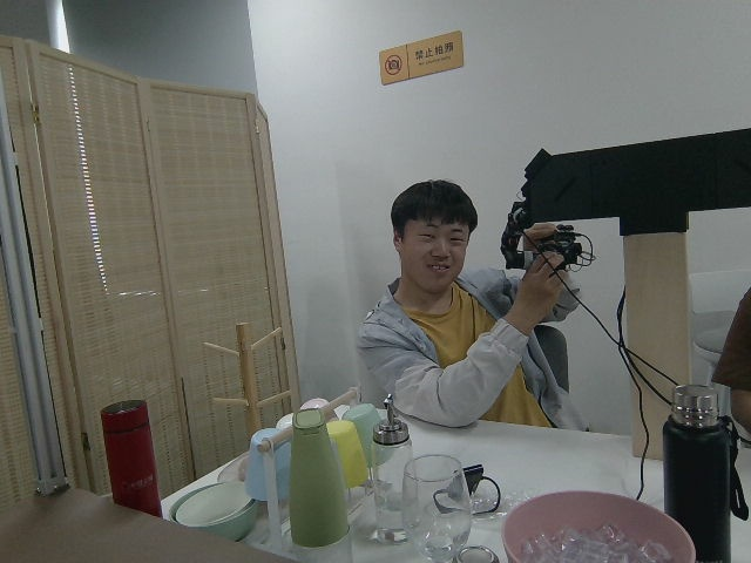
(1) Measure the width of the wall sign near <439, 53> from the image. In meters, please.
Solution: Probably around 0.149 meters.
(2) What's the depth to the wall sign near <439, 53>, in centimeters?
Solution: Maybe 236.0 centimeters.
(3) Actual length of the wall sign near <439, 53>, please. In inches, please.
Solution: close to 15.2 inches
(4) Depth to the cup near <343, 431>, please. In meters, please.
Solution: 0.806 meters from the camera.
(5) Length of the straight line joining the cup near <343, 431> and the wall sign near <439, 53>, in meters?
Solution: Just about 2.000 meters.
